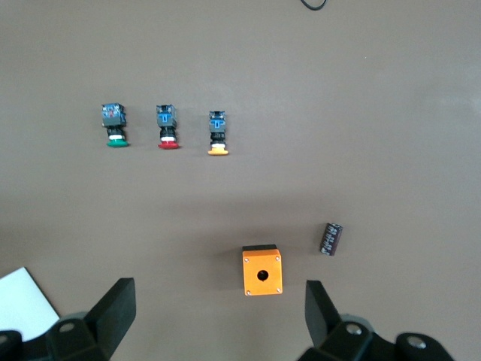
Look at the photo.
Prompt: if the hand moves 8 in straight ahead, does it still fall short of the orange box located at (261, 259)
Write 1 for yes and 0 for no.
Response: 1

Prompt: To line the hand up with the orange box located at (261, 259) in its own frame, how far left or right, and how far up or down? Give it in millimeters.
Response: right 49, down 130

